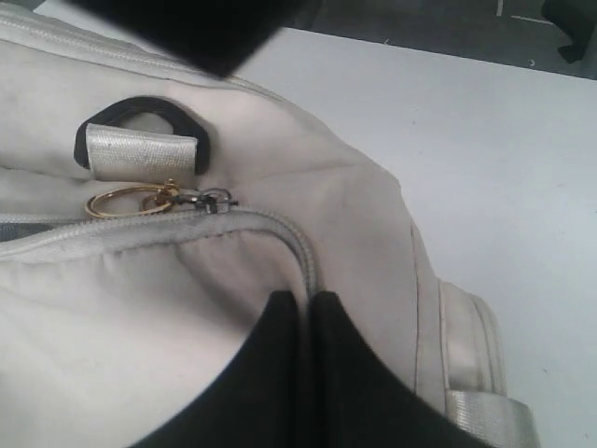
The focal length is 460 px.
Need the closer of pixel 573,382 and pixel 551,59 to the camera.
pixel 573,382
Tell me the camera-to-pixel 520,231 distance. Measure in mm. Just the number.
372
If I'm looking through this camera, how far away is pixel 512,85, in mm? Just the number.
482
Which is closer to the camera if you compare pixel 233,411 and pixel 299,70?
pixel 233,411
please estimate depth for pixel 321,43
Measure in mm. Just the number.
530
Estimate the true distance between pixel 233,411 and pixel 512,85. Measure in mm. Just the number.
500
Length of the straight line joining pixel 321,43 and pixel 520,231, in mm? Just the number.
300
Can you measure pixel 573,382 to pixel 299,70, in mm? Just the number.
372
